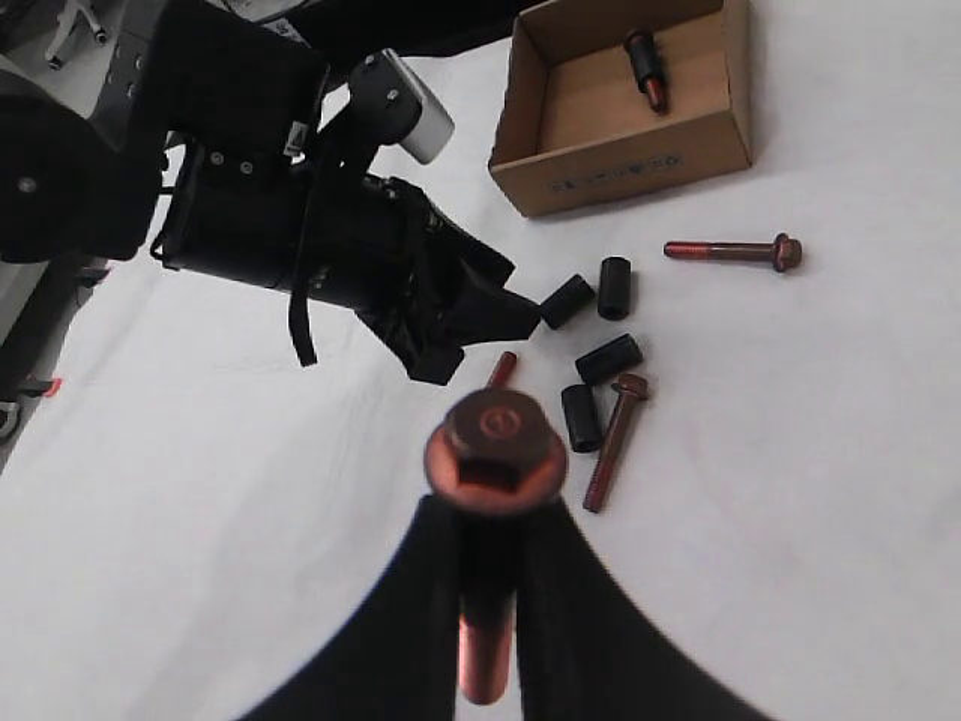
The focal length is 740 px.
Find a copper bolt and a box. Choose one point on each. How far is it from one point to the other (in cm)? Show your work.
Copper bolt: pixel (505, 367), depth ~ 45.3 cm
Box: pixel (578, 75), depth ~ 55.6 cm
Gap across the image ~ 22.1 cm
Depth gap = 55.6 - 45.3 = 10.3 cm
Straight-line distance = sqrt(gap across the image**2 + depth gap**2) = sqrt(22.1**2 + 10.3**2) = 24.4 cm
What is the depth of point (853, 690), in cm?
29.4
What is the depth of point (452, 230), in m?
0.390
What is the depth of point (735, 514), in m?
0.349
